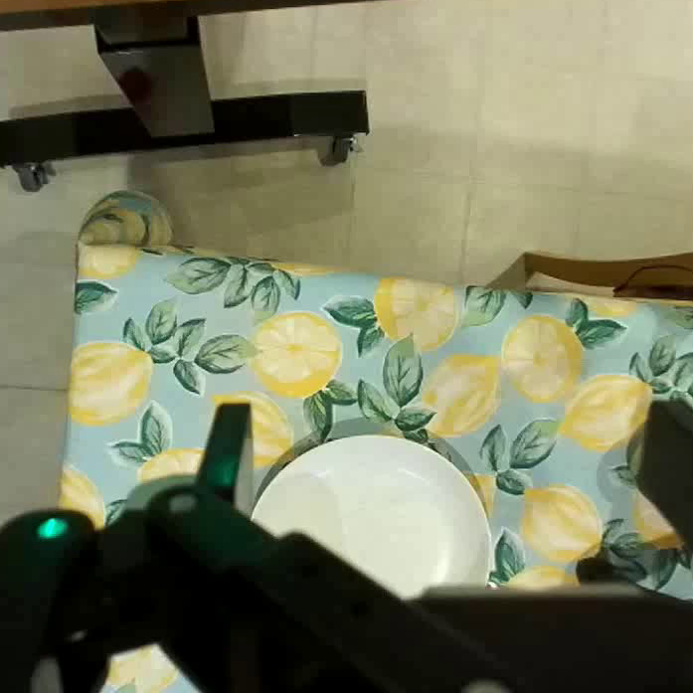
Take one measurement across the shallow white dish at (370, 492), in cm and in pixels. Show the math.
Physical size: about 19.4 cm
Opposite edges: (292, 462), (489, 559)
Size in the image = sqrt((489 - 292)^2 + (559 - 462)^2) = 220 px
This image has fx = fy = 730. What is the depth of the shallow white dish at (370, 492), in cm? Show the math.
Distance from the camera = focal length * physical size / size in the image = 730 * 19.4 / 220 = 64.4 cm
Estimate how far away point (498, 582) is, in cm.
67.3
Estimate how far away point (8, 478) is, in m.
1.389
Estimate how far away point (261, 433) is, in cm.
63.8
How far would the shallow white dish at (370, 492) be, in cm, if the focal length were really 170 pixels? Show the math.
Distance from the camera = focal length * physical size / size in the image = 170 * 19.4 / 220 = 15.0 cm
